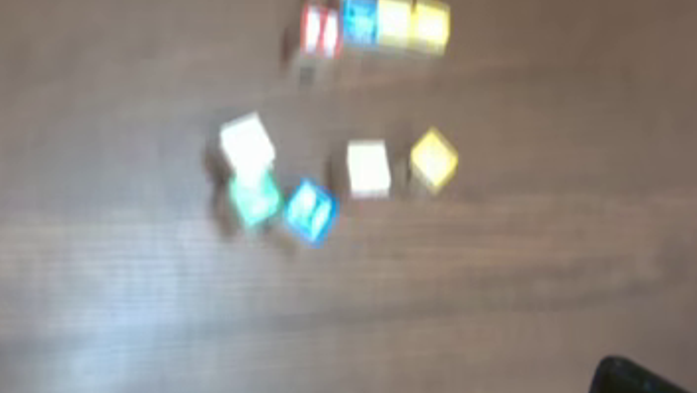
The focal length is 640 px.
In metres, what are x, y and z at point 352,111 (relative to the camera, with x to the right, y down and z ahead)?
(0.001, -0.064, 0.489)

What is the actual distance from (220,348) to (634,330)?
1.111 feet

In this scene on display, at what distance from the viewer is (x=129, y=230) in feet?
1.281

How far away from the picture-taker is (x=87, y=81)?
1.317 feet

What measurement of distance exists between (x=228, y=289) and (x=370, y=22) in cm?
22.0

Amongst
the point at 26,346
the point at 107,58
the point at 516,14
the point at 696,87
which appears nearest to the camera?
the point at 26,346

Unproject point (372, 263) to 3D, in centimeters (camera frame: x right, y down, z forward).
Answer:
(1.4, 4.7, 46.2)

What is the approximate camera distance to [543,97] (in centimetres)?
57.8

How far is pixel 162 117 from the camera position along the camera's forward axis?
0.419 meters

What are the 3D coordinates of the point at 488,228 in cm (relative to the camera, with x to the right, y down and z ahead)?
(10.4, 2.3, 51.6)

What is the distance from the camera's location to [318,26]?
0.456m

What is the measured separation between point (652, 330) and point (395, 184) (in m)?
0.245

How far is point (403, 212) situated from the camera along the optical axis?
1.591 feet

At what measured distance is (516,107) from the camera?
562 mm

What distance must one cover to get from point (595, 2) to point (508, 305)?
1.045 feet

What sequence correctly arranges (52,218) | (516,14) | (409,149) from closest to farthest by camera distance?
1. (52,218)
2. (409,149)
3. (516,14)

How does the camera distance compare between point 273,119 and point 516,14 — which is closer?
point 273,119

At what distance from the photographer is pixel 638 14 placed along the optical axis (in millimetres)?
664

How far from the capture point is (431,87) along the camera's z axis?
0.528 metres

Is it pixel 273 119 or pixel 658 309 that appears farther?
pixel 658 309

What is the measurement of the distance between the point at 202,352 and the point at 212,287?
0.134 ft

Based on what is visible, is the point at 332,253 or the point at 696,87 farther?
the point at 696,87

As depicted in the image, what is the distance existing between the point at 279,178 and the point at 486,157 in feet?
0.588
